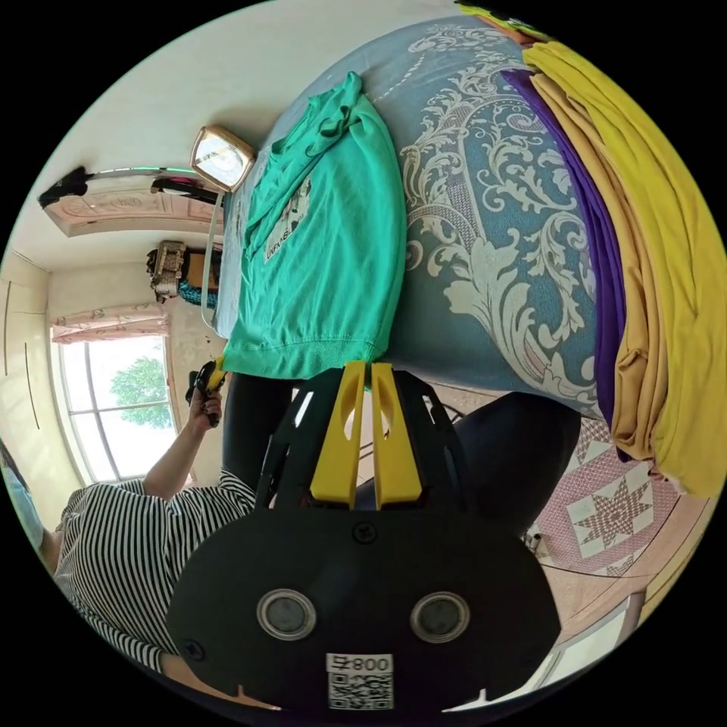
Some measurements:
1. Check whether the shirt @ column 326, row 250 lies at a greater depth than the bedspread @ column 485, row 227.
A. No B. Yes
B.
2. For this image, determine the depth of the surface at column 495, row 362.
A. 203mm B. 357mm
A.
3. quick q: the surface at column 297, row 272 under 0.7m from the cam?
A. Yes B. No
A.
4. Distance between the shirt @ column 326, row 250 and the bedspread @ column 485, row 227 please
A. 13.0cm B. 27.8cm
B.
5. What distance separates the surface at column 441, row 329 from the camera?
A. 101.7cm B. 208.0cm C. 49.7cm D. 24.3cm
D.
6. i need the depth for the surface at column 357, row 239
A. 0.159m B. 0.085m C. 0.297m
C.
